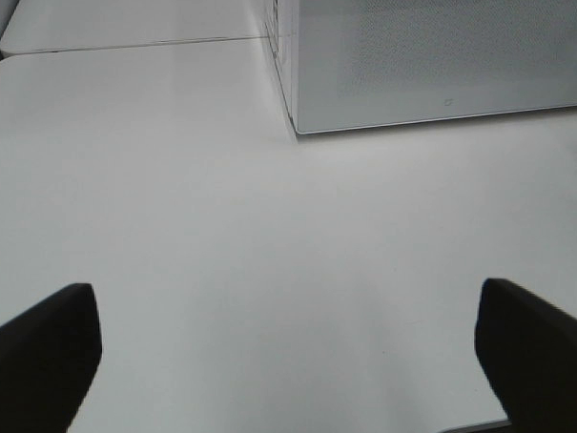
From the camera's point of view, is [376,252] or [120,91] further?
[120,91]

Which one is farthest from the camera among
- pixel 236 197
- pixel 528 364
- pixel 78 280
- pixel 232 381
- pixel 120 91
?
pixel 120 91

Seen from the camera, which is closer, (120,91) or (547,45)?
(547,45)

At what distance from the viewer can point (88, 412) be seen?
1.148ft

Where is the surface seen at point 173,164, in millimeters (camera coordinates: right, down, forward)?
(-125, -56, 508)

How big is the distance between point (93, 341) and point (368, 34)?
38.7 cm

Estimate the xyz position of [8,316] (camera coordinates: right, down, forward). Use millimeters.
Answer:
(-233, 83, 401)

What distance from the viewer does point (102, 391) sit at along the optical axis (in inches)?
14.12

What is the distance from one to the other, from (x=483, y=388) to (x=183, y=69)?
1.657 ft

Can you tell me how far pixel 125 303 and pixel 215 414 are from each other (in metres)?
0.12

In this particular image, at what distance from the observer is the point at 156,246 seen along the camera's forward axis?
43.9 centimetres

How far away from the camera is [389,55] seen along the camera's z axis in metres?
0.45

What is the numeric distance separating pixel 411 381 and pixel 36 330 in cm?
30.9

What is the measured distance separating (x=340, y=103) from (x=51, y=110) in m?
0.36

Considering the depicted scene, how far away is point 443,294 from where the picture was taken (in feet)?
1.30

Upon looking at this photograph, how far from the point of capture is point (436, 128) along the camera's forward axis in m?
0.52

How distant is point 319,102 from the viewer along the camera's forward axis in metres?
0.47

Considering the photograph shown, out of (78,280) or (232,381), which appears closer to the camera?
(232,381)

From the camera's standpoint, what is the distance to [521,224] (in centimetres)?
43.6

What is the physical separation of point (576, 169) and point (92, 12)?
70.3cm

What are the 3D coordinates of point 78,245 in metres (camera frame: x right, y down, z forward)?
(-0.196, 0.027, 0.444)

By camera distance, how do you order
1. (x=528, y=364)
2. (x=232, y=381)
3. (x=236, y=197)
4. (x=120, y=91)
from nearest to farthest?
(x=528, y=364) < (x=232, y=381) < (x=236, y=197) < (x=120, y=91)

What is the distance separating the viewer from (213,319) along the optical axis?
0.39 m
